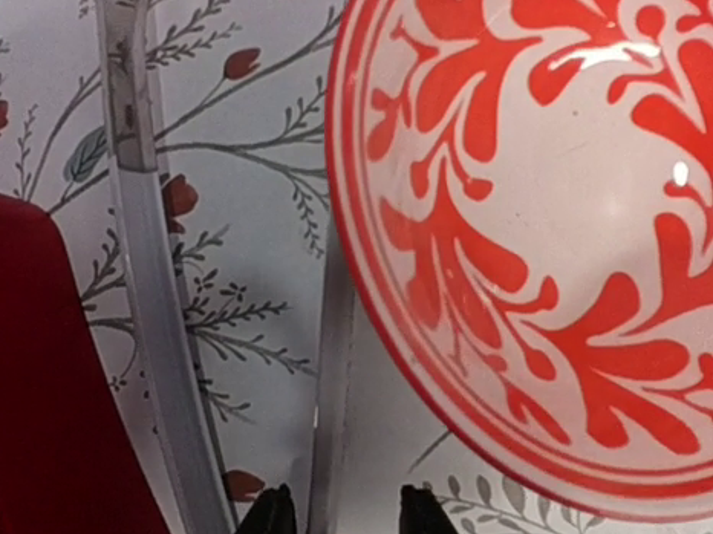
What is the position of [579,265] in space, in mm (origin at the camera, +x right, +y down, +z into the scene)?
(49, 0, 108)

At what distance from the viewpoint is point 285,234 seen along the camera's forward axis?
12.6cm

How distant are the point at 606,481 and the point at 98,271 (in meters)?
0.12

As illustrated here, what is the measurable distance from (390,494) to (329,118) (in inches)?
3.66

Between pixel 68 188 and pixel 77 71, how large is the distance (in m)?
0.04

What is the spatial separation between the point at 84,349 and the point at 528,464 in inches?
4.25

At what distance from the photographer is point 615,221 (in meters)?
0.11

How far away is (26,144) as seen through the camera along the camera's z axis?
0.13 meters

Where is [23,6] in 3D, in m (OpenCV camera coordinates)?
(-0.112, -0.087, 0.136)

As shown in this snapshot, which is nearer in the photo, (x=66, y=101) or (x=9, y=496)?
(x=9, y=496)

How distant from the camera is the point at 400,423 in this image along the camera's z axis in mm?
121

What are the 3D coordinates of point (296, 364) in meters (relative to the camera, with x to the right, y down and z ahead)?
(-0.014, 0.024, 0.123)

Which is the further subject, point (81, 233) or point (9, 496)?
point (81, 233)

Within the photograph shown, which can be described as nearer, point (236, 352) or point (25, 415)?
point (25, 415)

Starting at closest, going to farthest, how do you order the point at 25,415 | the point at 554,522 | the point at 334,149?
the point at 334,149 → the point at 25,415 → the point at 554,522

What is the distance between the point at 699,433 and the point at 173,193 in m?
0.13

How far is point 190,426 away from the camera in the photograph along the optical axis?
120 mm

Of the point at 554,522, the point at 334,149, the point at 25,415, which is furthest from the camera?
the point at 554,522

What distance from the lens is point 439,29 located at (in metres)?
0.09

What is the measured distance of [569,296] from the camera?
106 millimetres

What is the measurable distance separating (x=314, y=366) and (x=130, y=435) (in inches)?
2.09

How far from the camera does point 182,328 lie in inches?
4.79

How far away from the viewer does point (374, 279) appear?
0.07m
